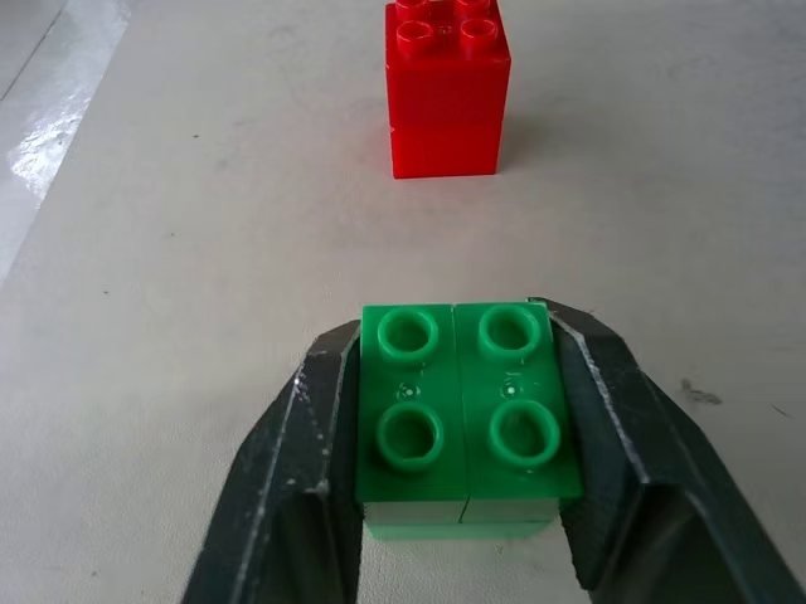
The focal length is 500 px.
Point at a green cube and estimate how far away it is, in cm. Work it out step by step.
Location: (455, 402)
Opposite edges: (465, 305), (471, 538)
Size in the image = √((471 - 465)² + (538 - 305)²) = 233 px
Physical size ≈ 3.7 cm
Distance from the camera = focal length · physical size / size in the image = 500 · 3.7 / 233 = 7.9 cm
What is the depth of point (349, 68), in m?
0.172
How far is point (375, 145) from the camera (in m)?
0.150
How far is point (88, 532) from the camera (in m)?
0.094
